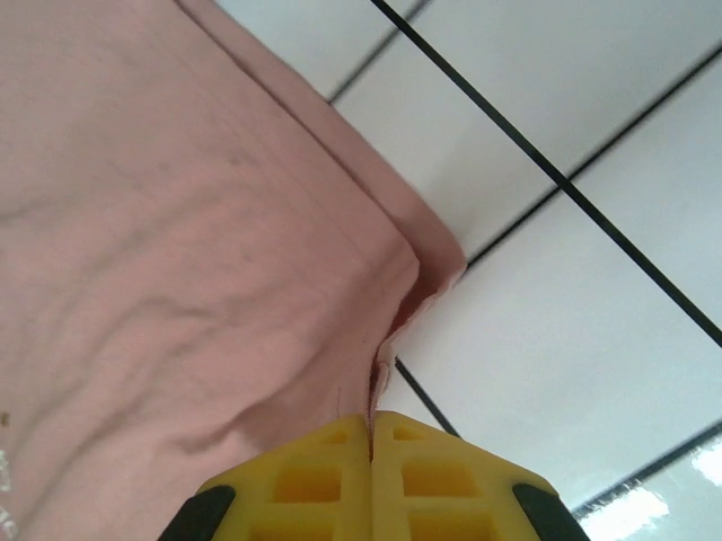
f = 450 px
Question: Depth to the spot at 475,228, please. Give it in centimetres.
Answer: 18.4 centimetres.

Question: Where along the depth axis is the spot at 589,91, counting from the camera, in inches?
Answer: 6.7 inches.

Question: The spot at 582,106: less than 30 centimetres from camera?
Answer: Yep.

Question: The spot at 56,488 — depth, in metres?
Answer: 0.270 metres.

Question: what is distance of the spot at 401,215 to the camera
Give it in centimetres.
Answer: 19.6 centimetres.

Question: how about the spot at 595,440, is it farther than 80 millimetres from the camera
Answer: Yep.

